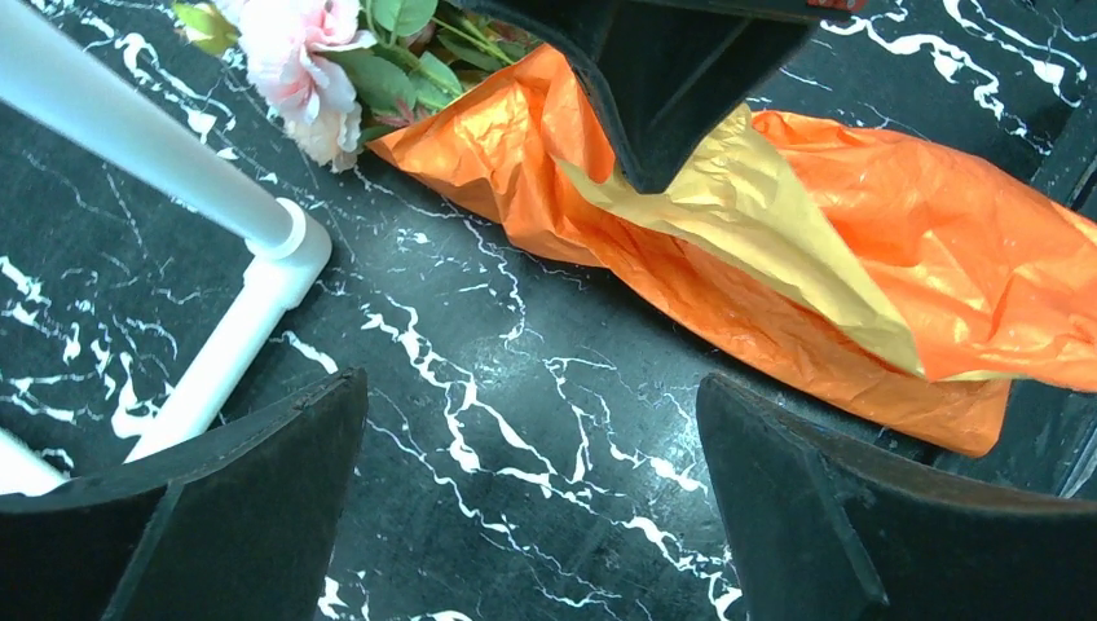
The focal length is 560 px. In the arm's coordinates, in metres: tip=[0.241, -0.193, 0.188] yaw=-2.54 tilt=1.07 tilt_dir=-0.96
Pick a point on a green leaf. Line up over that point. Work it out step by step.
Green leaf: at (378, 78)
Where the gripper would land: (539, 405)
Offset right in the picture ≈ -0.080 m
Offset up in the picture ≈ 0.159 m
Picture right, in the arm's axes = (cos(yaw), sin(yaw)) = (cos(-2.54), sin(-2.54)) = (-0.824, -0.566)
Picture up, in the arm's axes = (-sin(yaw), cos(yaw)) = (0.566, -0.824)
Move = offset right × picture right + offset up × picture up = -0.080 × (-0.824, -0.566) + 0.159 × (0.566, -0.824) = (0.156, -0.086) m
Goal = tip + move = (0.241, -0.193) + (0.156, -0.086) = (0.397, -0.279) m
Length of the move = √(0.156² + (-0.086)²) = 0.178 m
Lined up before moving (within 0.02 m)? 0.178 ≥ 0.02, so no
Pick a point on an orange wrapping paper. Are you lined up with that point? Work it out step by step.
Orange wrapping paper: at (977, 278)
Where the gripper would land: (539, 405)
Offset right in the picture ≈ 0.199 m
Offset up in the picture ≈ 0.054 m
Picture right, in the arm's axes = (cos(yaw), sin(yaw)) = (cos(-2.54), sin(-2.54)) = (-0.824, -0.566)
Picture up, in the arm's axes = (-sin(yaw), cos(yaw)) = (0.566, -0.824)
Move = offset right × picture right + offset up × picture up = 0.199 × (-0.824, -0.566) + 0.054 × (0.566, -0.824) = (-0.133, -0.157) m
Goal = tip + move = (0.241, -0.193) + (-0.133, -0.157) = (0.108, -0.350) m
Length of the move = √((-0.133)² + (-0.157)²) = 0.206 m
Lined up (within 0.02 m)? 0.206 ≥ 0.02, so no
